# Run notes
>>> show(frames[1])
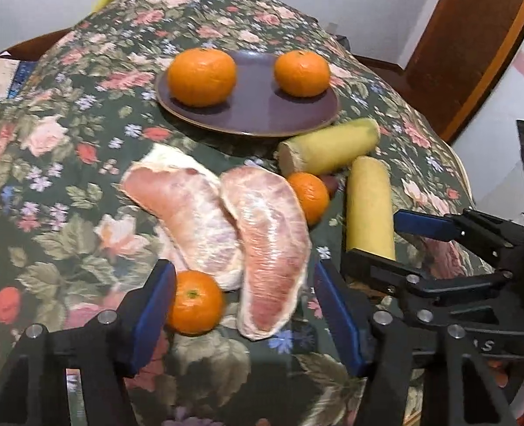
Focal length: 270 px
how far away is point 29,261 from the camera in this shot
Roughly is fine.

4 inches

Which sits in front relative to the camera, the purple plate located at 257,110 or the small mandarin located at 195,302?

the small mandarin

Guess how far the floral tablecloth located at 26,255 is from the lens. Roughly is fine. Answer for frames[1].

4 inches

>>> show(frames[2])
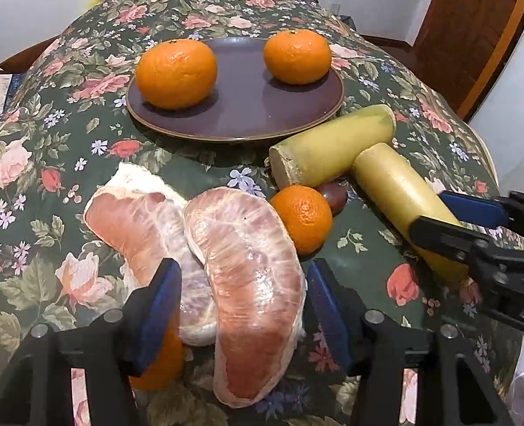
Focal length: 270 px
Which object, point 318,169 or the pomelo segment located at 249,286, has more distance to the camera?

point 318,169

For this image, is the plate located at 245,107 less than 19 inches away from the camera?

yes

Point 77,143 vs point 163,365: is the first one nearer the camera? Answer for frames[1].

no

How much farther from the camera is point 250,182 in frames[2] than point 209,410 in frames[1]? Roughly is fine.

3 inches

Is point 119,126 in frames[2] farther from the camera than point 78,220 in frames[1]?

yes

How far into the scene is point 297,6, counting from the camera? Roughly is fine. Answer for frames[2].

17 inches

